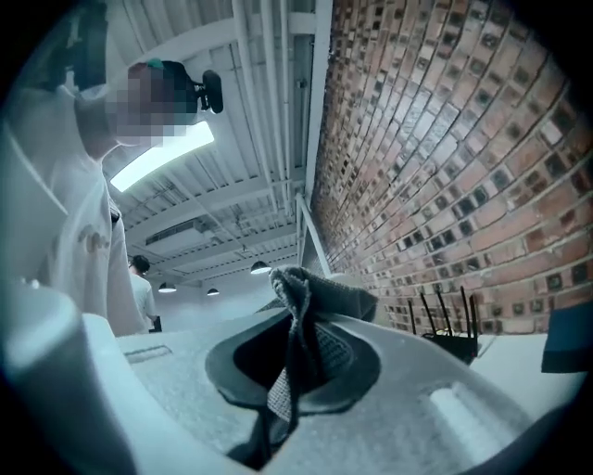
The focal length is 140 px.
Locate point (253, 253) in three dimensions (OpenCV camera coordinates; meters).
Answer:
(-1.344, 0.459, 4.077)

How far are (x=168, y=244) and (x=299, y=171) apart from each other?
2924 mm

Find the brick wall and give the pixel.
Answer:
[445,139]

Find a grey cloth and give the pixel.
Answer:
(315, 298)

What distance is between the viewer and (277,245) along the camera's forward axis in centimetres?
418.8

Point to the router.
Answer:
(445, 338)

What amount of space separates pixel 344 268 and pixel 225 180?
6.817ft

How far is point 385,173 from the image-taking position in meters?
0.586

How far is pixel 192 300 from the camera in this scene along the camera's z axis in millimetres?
3718

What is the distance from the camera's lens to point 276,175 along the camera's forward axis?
1899 millimetres

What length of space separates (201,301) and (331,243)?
4506mm

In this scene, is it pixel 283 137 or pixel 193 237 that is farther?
pixel 193 237

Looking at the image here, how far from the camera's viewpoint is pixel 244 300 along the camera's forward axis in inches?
153.51

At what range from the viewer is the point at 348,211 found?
106.7cm

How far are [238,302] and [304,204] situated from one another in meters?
3.625

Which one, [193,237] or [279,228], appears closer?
[193,237]

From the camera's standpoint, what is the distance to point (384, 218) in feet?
2.289

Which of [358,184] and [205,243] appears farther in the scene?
[205,243]

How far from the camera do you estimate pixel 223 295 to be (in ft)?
12.669

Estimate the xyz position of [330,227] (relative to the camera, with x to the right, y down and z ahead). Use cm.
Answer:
(36.9, -12.3, 158.0)
